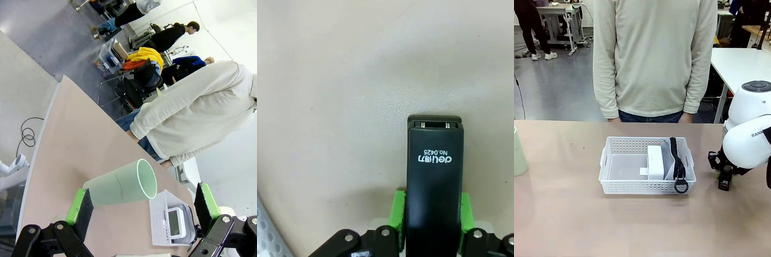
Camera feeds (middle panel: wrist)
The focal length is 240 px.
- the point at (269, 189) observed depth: 18.5 cm
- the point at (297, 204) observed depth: 18.0 cm
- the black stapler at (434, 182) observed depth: 10.9 cm
